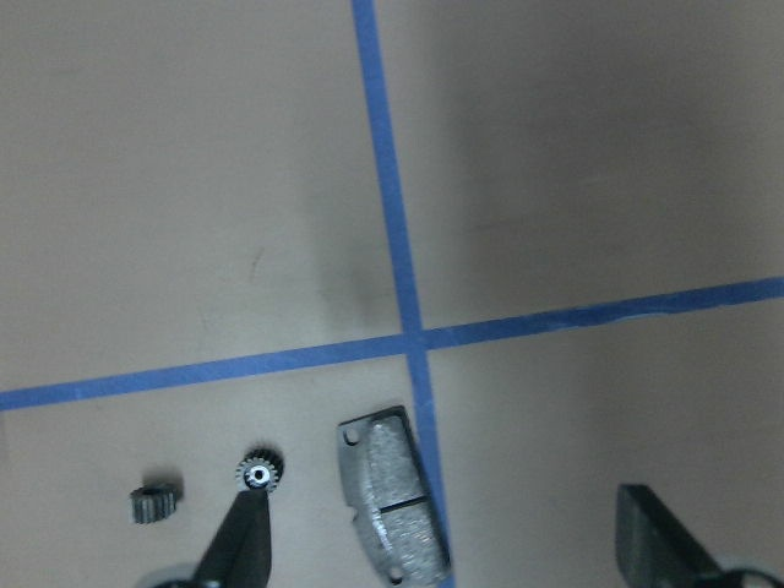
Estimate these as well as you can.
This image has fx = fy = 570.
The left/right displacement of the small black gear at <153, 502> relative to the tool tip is 13 centimetres to the left.
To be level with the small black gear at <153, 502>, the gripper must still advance 11 centimetres.
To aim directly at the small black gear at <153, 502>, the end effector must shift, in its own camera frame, down.
